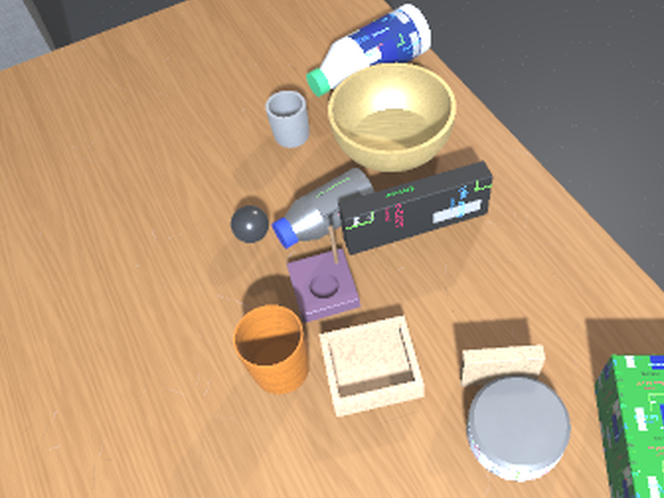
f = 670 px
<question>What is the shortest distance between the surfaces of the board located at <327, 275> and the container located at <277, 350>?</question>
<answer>about 0.02 metres</answer>
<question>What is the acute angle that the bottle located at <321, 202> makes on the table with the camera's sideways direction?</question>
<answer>about 33°</answer>
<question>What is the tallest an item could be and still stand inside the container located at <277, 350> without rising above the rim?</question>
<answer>about 0.06 metres</answer>
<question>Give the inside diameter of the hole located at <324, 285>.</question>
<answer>about 0.03 metres</answer>
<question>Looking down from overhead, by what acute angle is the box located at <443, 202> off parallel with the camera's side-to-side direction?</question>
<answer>about 16°</answer>
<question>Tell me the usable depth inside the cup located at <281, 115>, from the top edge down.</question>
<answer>about 0.04 metres</answer>
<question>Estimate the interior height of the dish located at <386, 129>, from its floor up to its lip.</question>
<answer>about 0.05 metres</answer>
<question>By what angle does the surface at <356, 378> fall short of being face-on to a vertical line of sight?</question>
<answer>about 0°</answer>
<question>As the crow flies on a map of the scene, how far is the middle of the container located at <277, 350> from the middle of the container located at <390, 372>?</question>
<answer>about 0.09 metres</answer>
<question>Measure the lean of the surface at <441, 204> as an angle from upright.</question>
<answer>about 0°</answer>
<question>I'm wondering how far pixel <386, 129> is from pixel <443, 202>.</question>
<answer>about 0.16 metres</answer>
